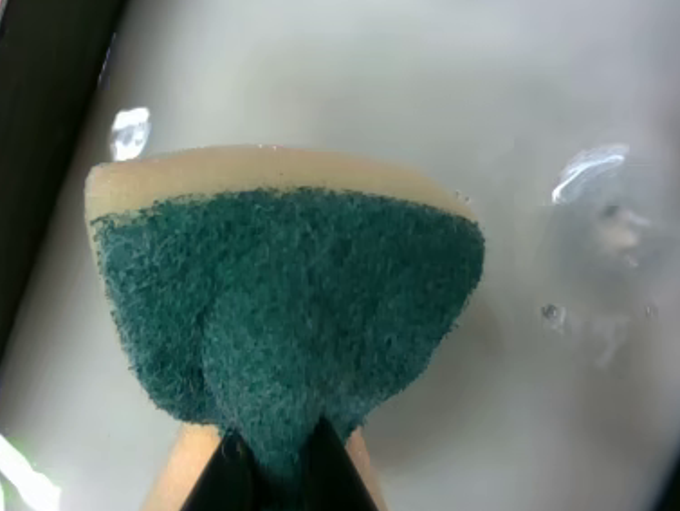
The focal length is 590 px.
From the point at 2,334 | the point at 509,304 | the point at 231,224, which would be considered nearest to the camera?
the point at 231,224

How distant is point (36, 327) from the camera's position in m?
0.138

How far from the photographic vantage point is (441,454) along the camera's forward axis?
0.514 feet

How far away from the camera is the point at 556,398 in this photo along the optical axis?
15.8 cm

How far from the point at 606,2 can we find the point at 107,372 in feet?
0.497

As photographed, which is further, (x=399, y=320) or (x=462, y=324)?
(x=462, y=324)

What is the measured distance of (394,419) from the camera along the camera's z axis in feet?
0.505

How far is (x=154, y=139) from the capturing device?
136 mm

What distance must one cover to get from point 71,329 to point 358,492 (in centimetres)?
9.8

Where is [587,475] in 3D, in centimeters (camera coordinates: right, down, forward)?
(6.5, 5.8, 16.2)

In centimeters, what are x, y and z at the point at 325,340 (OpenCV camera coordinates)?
(-0.2, 1.3, 9.0)

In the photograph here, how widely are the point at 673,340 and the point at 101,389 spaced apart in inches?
5.77

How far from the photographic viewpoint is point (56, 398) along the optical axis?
141 mm

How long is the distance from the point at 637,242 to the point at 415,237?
8.7 centimetres

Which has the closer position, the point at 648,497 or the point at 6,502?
the point at 6,502

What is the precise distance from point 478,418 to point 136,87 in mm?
119

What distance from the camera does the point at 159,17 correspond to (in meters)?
0.132

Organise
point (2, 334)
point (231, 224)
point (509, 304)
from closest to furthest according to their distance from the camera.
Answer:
point (231, 224) < point (2, 334) < point (509, 304)

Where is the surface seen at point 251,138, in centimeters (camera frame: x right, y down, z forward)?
(-2.1, -2.8, 13.9)

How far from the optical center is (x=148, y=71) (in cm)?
13.3

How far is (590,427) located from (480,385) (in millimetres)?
32

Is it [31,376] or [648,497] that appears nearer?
[31,376]

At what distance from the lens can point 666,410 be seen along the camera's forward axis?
0.529 feet
